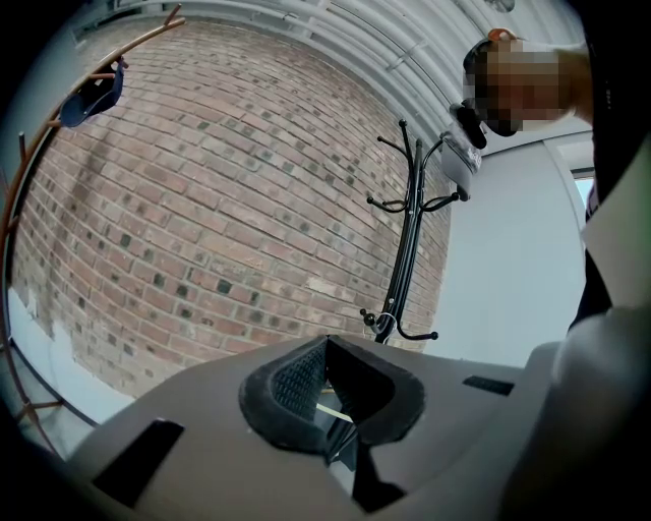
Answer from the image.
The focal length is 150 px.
closest to cam between the spot at pixel (254, 163) and the spot at pixel (445, 295)?
1) the spot at pixel (254, 163)
2) the spot at pixel (445, 295)
1
closest to cam between the spot at pixel (467, 254) and the spot at pixel (386, 171)?
1) the spot at pixel (386, 171)
2) the spot at pixel (467, 254)
1
closest to cam between the spot at pixel (444, 335) and the spot at pixel (408, 268)?
1) the spot at pixel (408, 268)
2) the spot at pixel (444, 335)
1
Give me the direct distance from the spot at pixel (408, 268) to the spot at pixel (445, 295).
1) 0.53m
2) 1.95m
3) 1.02m
3
I need to know if the spot at pixel (324, 166) is closer than 0.85m to the camera.
1) No
2) Yes
2
Using depth, how far is the spot at pixel (386, 171) from the spot at pixel (467, 254)?
1) 1.74m
2) 0.53m
3) 0.96m
3
